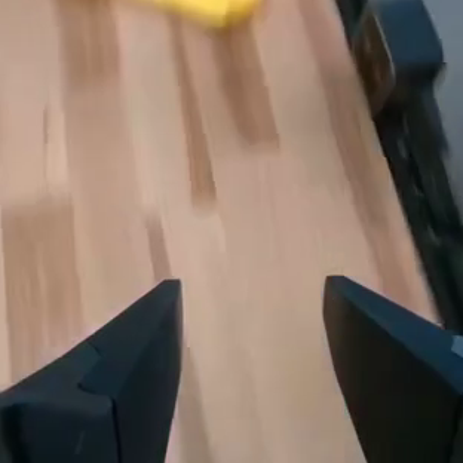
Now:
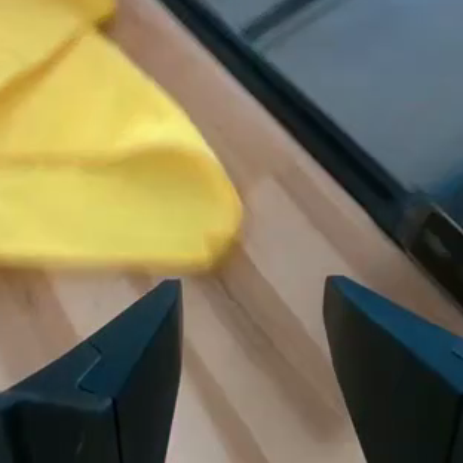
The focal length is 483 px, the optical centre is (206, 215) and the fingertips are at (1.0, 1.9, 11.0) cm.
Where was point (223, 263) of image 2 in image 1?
[233, 27]
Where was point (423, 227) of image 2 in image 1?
[365, 32]
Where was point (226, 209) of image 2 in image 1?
out of view
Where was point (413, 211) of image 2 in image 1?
[365, 16]
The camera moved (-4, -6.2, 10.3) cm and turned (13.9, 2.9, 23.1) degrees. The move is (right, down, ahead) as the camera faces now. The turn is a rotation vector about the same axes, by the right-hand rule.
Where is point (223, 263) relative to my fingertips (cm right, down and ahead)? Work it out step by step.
In image 1: (233, 27)
Lens distortion: small
Without the rotation = (233, 27) rotated by (-13.9, -2.9, -23.1) degrees = (159, 158)
Disparity in y = 158 - 263 = -105 px
Pixels from centre = 158 - 215 = -57 px
Depth = (focal length × move down - pixels from centre × move ahead) / disparity = (483 × (-6.2) - (-57) × 10.3) / (-105) = (-2994.6 - (-587.1)) / (-105) = -2407.5 / (-105) = 22.9 cm
Right of the camera = (x - centre x) × depth / focal length = (223 - 206) × 22.9 / 483 = 0.8 cm
Down from the camera = (y - centre y) × depth / focal length = (263 - 215) × 22.9 / 483 = 2.3 cm
From the fingertips = (right, down, depth) - fingertips = (0.8, 2.3, 22.9) - (1.0, 1.9, 11.0) = (-0.2, 0.4, 11.9) cm
If I closed now, would that point be between the fingertips? no
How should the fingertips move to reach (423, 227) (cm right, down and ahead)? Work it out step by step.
In image 1: (365, 32)
Lens distortion: small
Without the rotation = (365, 32) rotated by (-13.9, -2.9, -23.1) degrees = (274, 117)
Disparity in x = 274 - 423 = -149 px
Pixels from centre = 274 - 206 = 68 px
Depth = (focal length × move right - pixels from centre × move ahead) / disparity = (483 × (-4) - 68 × 10.3) / (-149) = (-1932 - 700.4) / (-149) = -2632.4 / (-149) = 17.7 cm
Right of the camera = (x - centre x) × depth / focal length = (423 - 206) × 17.7 / 483 = 8.0 cm
Down from the camera = (y - centre y) × depth / focal length = (227 - 215) × 17.7 / 483 = 0.4 cm
From the fingertips = (right, down, depth) - fingertips = (8.0, 0.4, 17.7) - (1.0, 1.9, 11.0) = (7.0, -1.5, 6.7) cm
If I closed now, would that point be between the fingertips? no
